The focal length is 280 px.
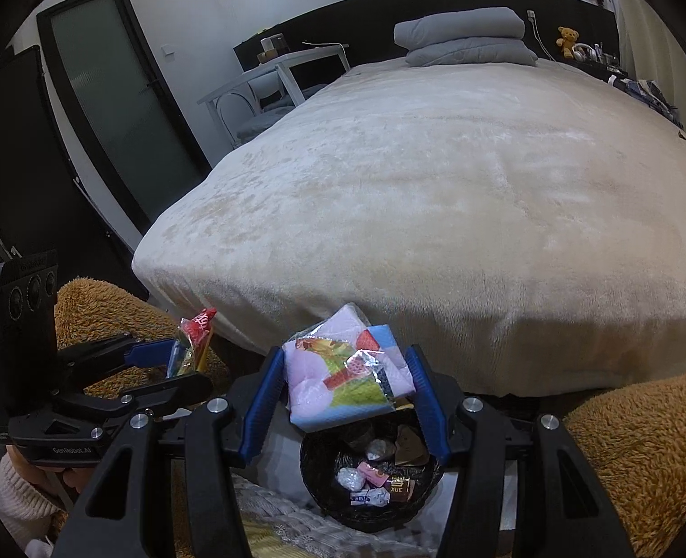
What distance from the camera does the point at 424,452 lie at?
44.0 centimetres

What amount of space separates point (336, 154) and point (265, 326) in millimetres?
263

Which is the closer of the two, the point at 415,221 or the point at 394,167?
the point at 415,221

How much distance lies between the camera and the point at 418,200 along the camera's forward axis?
254 mm

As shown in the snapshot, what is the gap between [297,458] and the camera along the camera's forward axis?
549 millimetres

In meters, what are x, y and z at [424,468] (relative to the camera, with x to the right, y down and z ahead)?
(0.165, 0.379, 0.442)

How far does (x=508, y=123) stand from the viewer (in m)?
0.31

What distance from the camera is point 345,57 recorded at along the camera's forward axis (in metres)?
1.52

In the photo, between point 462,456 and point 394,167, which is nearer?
point 462,456

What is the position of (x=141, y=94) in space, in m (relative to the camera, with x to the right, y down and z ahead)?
(-1.220, -1.134, 1.048)

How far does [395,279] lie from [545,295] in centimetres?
12.1

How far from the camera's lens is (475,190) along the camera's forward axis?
23.9 cm

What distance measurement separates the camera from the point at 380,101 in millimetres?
534

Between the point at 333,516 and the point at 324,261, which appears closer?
the point at 324,261

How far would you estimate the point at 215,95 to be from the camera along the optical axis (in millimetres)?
1086

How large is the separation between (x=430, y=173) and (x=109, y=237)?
1429mm

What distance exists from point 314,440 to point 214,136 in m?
2.02
